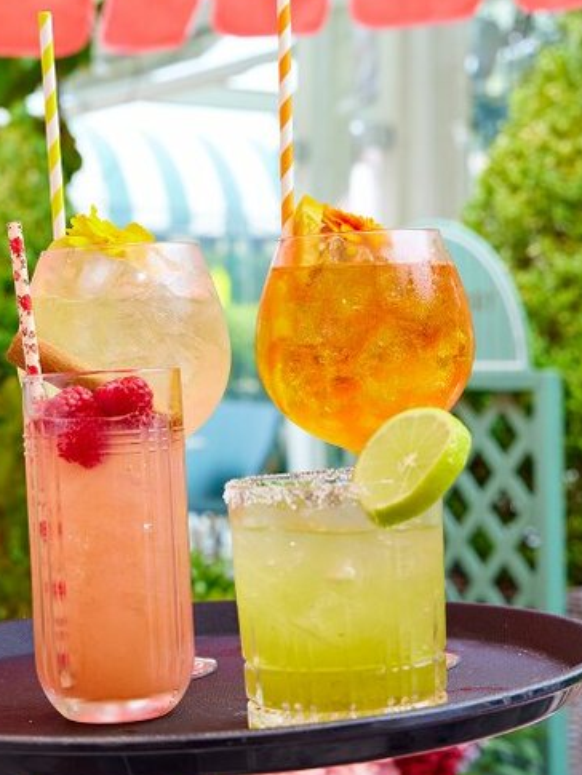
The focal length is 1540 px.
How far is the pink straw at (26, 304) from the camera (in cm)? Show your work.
Edge pixels: (14, 221), (36, 385)
Real span ≈ 12.1 cm
Apparent span = sqrt((36 - 14)^2 + (385 - 221)^2) = 165 px
Depth = focal length * real span / apparent span = 1540 * 12.1 / 165 = 112.9 cm
